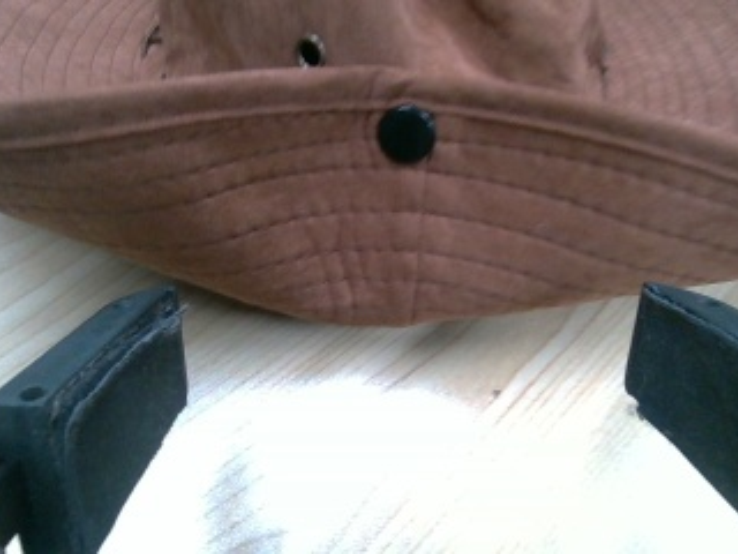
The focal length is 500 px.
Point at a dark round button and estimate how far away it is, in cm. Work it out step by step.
Pixel: (409, 130)
Edge pixels: (379, 133), (434, 133)
Size in the image = 434 - 379 = 55 px
Real size ≈ 1.0 cm
Distance = focal length * real size / size in the image = 500 * 1.0 / 55 = 9.1 cm
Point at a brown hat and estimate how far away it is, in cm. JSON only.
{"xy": [395, 162], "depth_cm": 10.5}
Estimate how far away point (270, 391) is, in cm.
14.5
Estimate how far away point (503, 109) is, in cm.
8.3
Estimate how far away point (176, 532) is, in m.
0.12
